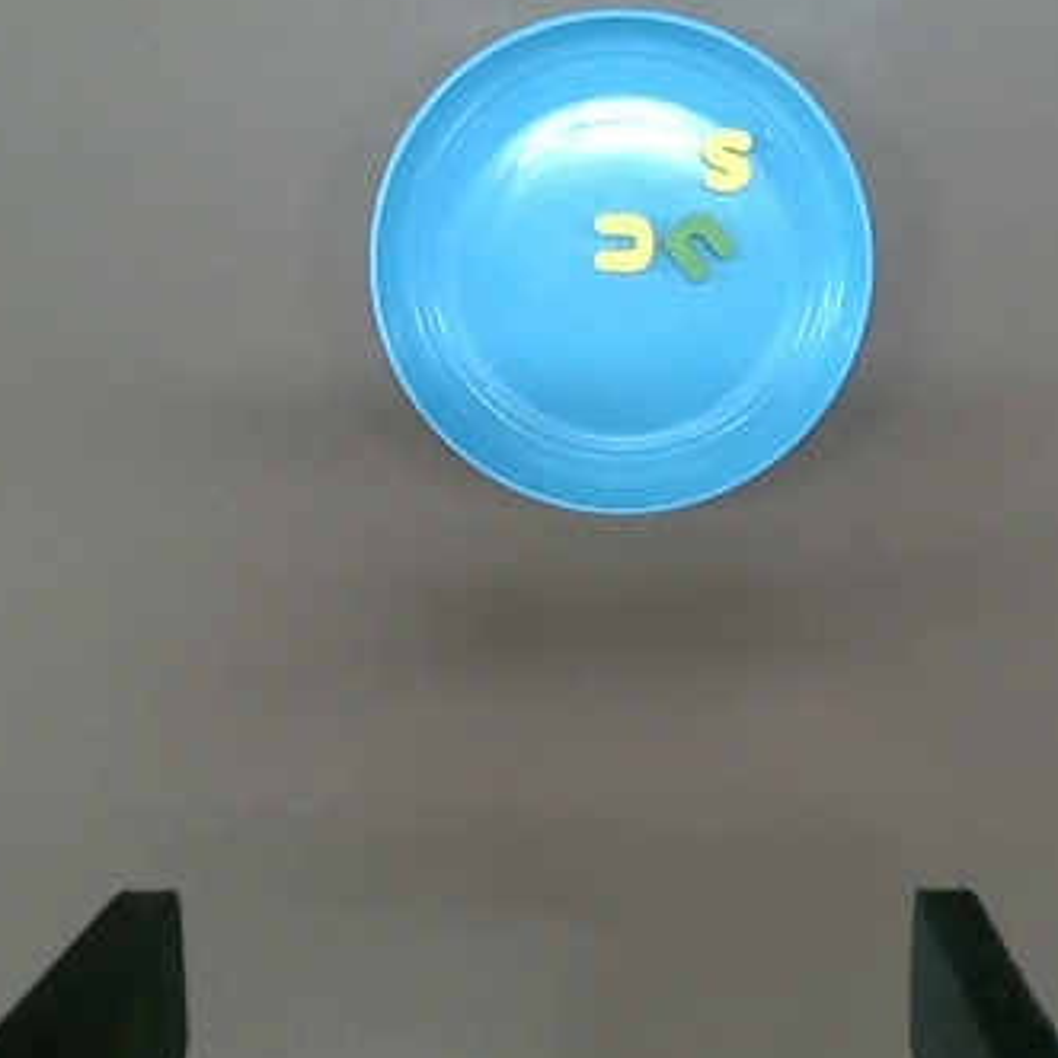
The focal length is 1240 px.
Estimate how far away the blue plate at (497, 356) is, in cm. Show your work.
True size ≈ 19.7 cm
Opposite edges: (621, 11), (621, 513)
Apparent size = 513 - 11 = 502 px
Depth = focal length × true size / apparent size = 1240 × 19.7 / 502 = 48.7 cm
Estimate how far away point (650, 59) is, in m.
0.480
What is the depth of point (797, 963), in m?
0.581
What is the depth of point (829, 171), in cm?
48.3
